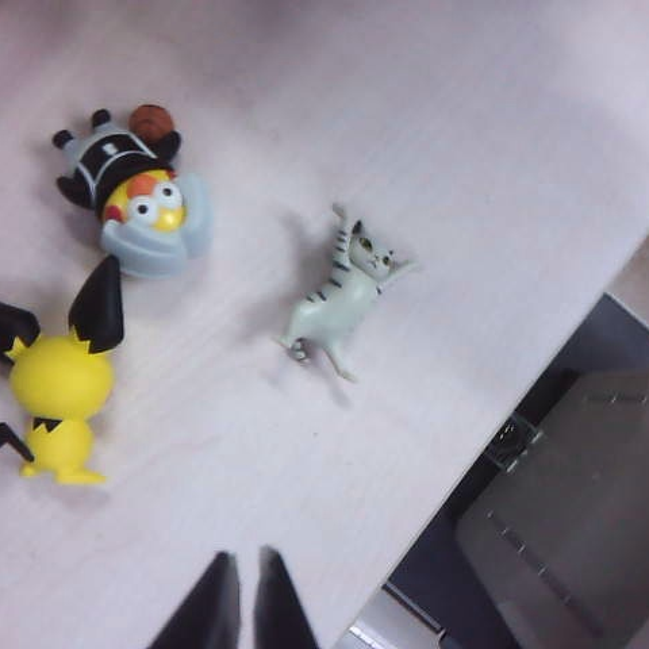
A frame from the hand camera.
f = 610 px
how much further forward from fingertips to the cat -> 13.1 cm.
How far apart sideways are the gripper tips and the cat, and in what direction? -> Right 1.4 cm.
